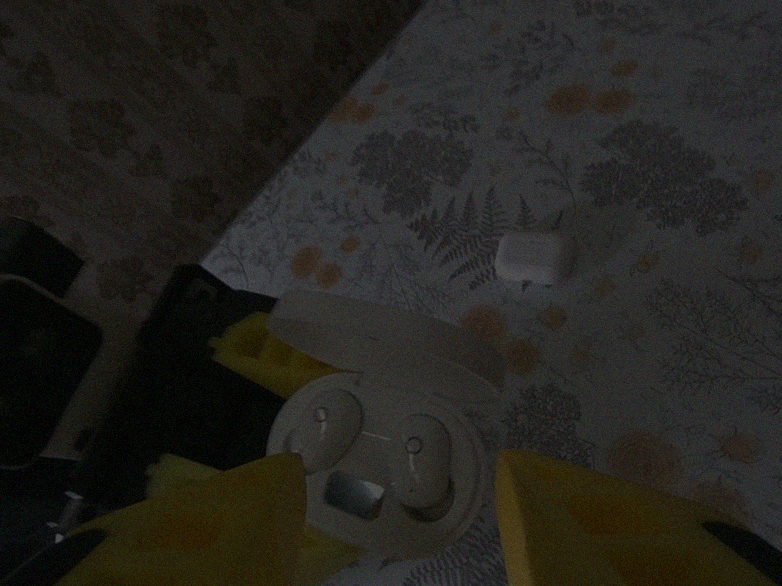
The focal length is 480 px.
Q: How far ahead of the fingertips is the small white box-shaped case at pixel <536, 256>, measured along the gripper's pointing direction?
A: About 0.276m
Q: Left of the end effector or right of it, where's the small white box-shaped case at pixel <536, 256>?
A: Right
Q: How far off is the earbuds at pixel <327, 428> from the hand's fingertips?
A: About 0.034m
